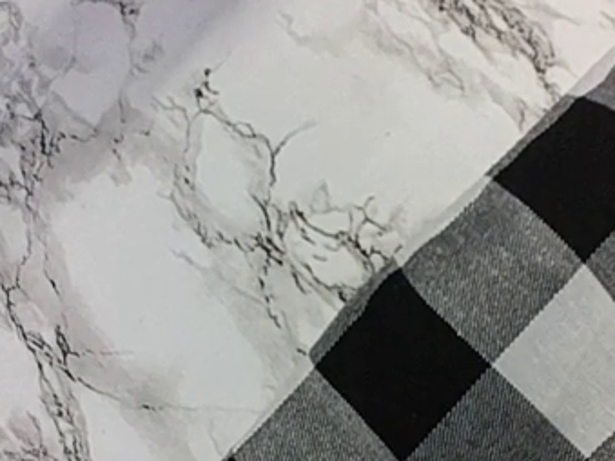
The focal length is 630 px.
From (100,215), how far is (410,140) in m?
0.126

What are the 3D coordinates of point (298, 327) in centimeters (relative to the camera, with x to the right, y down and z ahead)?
(-0.3, 3.1, 20.2)

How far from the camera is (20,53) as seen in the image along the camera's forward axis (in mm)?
302

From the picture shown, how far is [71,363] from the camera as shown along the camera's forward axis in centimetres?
22.6

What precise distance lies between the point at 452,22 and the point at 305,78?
0.059 m

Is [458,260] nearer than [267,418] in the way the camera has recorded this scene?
Yes

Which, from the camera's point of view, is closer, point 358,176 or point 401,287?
point 401,287

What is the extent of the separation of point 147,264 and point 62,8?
16.6 centimetres

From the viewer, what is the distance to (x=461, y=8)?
0.734 ft

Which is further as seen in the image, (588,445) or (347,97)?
(347,97)

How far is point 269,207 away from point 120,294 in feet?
0.216

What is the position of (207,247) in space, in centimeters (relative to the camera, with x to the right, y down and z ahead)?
(-3.6, 0.6, 22.3)

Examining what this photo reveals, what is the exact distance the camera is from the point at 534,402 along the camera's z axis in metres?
0.156

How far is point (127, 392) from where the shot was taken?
0.214 meters

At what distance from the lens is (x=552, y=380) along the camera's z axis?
156 mm

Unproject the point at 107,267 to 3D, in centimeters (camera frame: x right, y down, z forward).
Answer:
(-7.8, 1.3, 23.5)

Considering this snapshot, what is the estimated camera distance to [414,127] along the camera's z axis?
0.213 metres

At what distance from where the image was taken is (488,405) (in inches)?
6.33

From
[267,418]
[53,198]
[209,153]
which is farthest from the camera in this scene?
[53,198]

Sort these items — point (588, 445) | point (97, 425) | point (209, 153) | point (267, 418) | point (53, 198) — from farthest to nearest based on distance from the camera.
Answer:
1. point (53, 198)
2. point (209, 153)
3. point (97, 425)
4. point (267, 418)
5. point (588, 445)

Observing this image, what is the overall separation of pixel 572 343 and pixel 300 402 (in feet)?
0.266

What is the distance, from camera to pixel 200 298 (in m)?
0.217

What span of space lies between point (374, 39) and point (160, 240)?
111mm
